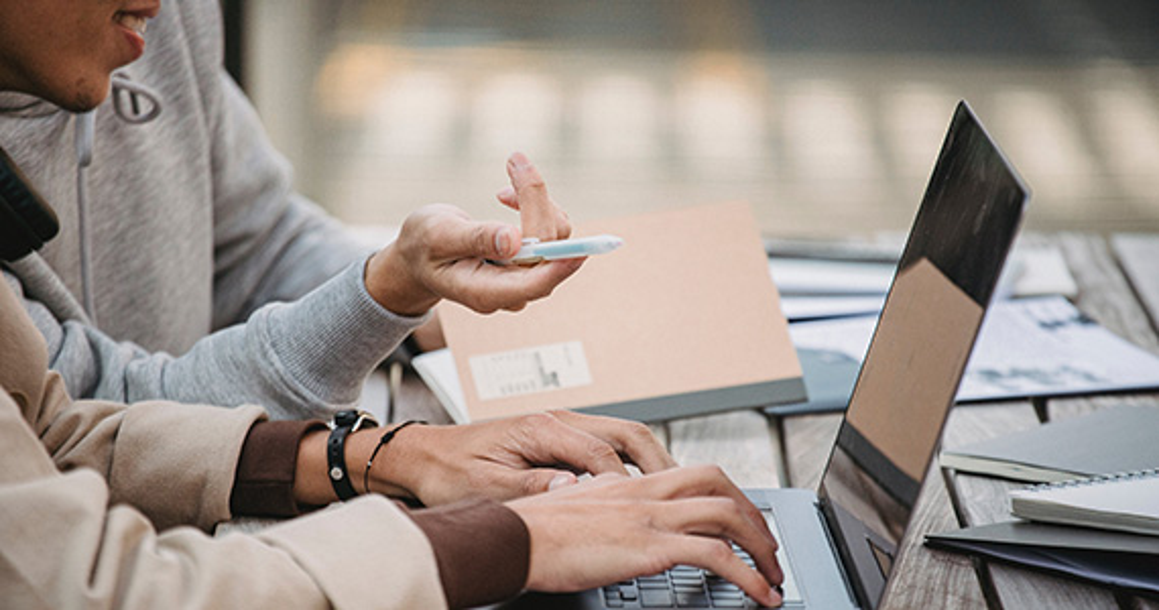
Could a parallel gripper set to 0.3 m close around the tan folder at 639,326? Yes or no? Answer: Yes
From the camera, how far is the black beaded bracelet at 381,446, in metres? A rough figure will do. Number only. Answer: 1.22
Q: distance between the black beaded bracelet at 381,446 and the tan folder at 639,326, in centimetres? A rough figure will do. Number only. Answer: 27
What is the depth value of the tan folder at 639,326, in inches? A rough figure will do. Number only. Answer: 56
